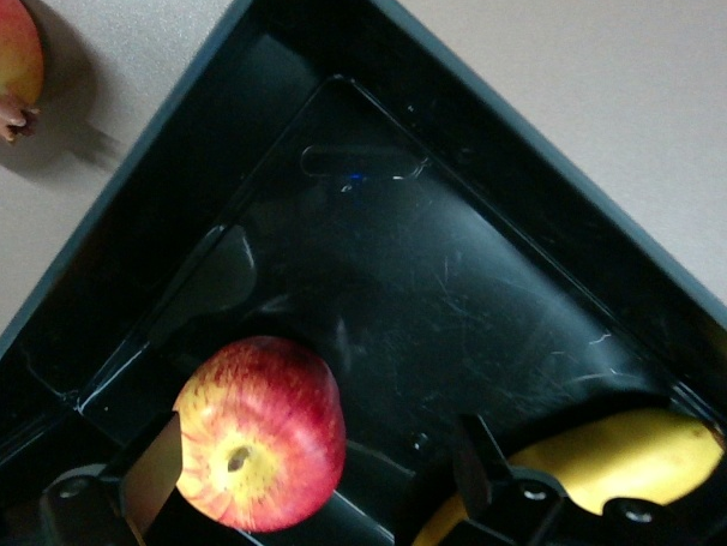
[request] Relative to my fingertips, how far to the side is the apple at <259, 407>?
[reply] Left: 2 centimeters.
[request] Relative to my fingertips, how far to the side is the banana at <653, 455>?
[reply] Right: 14 centimeters.
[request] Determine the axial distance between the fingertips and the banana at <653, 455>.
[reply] Approximately 3 centimeters.
